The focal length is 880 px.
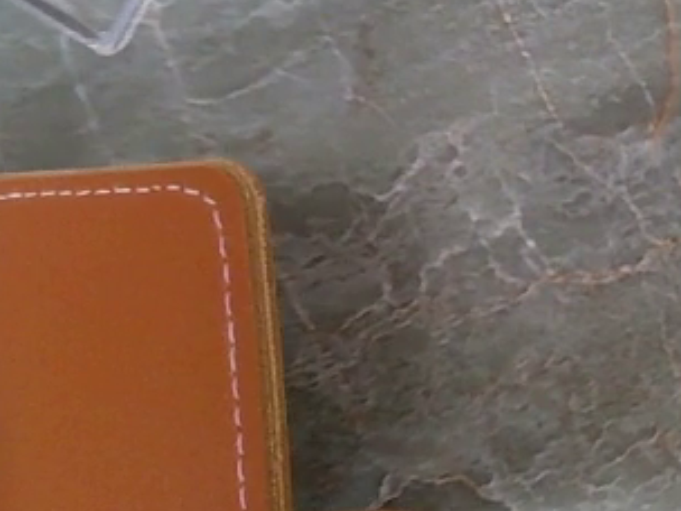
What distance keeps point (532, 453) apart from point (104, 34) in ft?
0.275

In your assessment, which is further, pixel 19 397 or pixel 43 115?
pixel 43 115

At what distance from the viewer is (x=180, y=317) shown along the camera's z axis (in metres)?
0.105

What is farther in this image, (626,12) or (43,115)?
(43,115)

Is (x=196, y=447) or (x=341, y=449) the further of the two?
(x=341, y=449)

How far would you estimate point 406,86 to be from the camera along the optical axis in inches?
4.69

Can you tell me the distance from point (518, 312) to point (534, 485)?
0.024 meters

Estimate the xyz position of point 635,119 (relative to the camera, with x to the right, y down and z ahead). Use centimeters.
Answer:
(3.8, -1.8, 11.0)

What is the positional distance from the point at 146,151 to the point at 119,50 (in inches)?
0.57

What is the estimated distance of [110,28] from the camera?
13.2 cm

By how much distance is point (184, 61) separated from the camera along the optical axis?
12.9 cm

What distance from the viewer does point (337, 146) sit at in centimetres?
12.3

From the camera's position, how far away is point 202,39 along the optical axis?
12.8cm

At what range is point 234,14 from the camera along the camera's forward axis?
0.126m

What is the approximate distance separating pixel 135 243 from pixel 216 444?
25 millimetres

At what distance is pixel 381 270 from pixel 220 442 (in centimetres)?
3.3

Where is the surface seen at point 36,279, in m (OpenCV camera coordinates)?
(-0.035, 0.003, 0.111)

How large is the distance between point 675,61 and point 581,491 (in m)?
0.059

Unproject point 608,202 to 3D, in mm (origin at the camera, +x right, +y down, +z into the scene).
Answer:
(35, -7, 112)

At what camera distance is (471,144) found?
11.7 cm

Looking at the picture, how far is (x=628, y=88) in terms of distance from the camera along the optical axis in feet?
0.360
